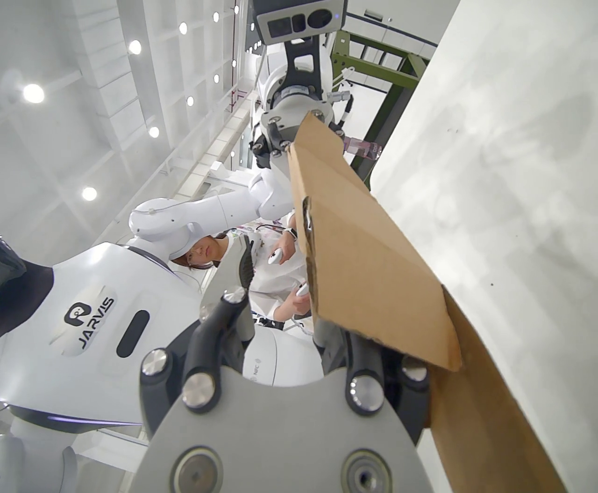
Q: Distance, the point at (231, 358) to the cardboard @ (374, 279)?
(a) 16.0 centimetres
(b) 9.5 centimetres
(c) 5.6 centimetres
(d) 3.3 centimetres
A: (c)
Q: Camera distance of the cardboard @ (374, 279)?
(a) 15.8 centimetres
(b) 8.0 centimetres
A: (b)
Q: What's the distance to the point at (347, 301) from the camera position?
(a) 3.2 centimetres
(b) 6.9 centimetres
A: (b)
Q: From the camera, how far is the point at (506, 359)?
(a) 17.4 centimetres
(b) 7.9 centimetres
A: (a)
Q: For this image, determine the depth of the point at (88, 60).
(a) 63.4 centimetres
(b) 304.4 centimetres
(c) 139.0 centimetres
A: (b)
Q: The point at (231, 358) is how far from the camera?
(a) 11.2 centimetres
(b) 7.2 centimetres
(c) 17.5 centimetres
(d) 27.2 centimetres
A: (b)
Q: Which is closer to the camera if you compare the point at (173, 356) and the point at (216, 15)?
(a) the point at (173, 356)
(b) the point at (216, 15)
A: (a)
